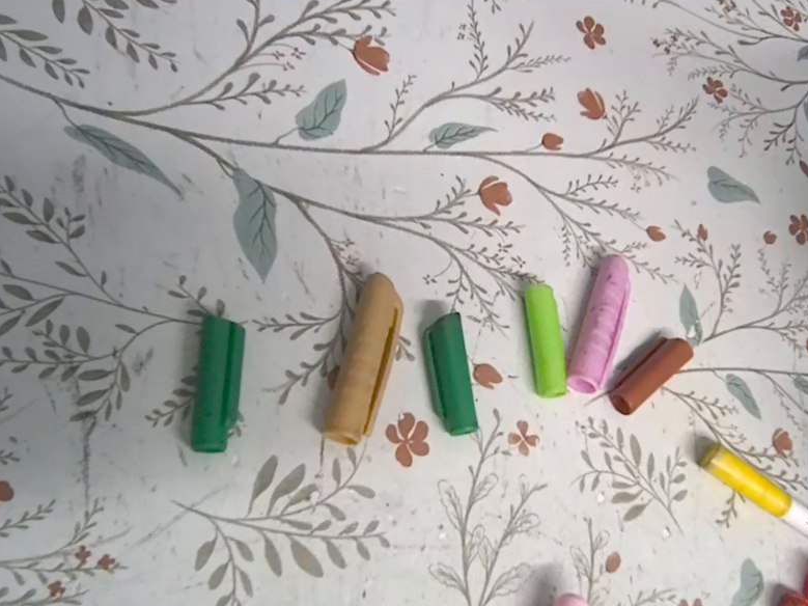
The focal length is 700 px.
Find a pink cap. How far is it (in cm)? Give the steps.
Pixel: (594, 355)
Edge pixels: (584, 392), (619, 255)
Size in the image = √((619 - 584)² + (392 - 255)²) = 141 px
Physical size ≈ 5.8 cm
Depth = focal length × physical size / size in the image = 700 × 5.8 / 141 = 28.8 cm
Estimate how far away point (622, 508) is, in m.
0.275
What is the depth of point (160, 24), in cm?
26.0
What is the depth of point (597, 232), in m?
0.311
